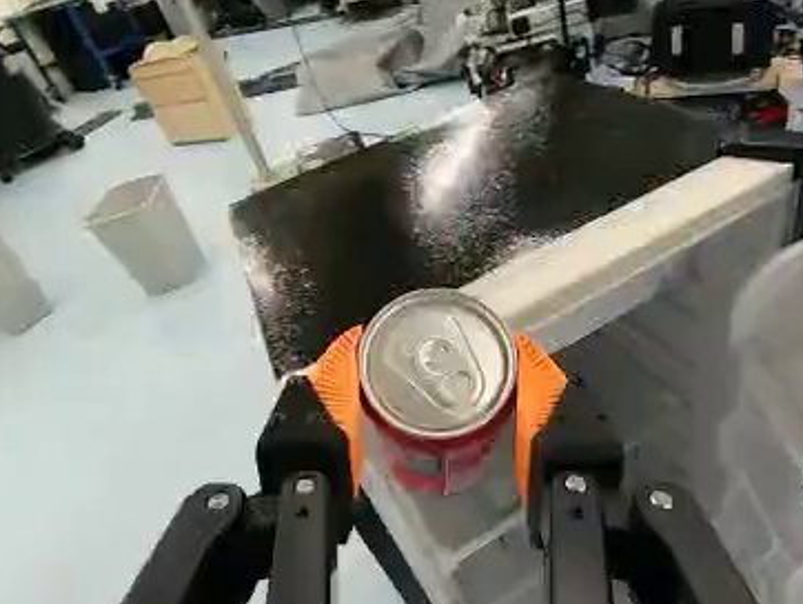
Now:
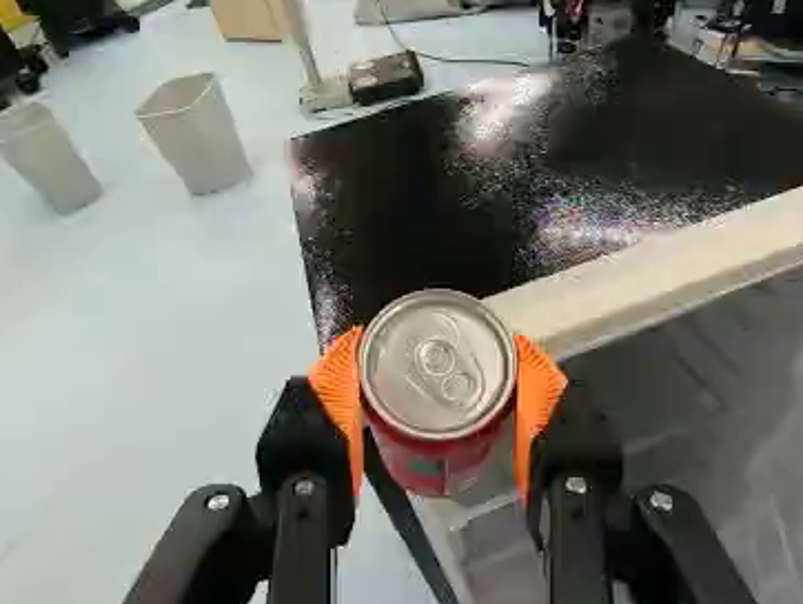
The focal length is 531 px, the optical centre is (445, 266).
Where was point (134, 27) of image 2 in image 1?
[78, 145]
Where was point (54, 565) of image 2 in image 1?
out of view
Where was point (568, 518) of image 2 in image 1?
on the gripper
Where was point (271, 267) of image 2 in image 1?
[236, 354]
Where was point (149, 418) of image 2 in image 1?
[118, 531]
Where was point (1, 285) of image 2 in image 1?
out of view
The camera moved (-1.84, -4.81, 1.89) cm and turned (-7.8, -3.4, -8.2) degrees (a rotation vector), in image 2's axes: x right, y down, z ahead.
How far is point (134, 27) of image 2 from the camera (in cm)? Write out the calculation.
Same point in image 1: (78, 145)
Lens distortion: small
Corrected for the turn = (78, 145) rotated by (7.8, 3.4, 8.2) degrees = (133, 22)
Shift in y = 22 − 27 = -5 px, too small to triangulate
Depth by eye ≈ 440.7 cm
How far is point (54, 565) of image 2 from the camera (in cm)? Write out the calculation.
Same point in image 1: out of view, so can't triangulate
Depth by eye ≈ 112.1 cm
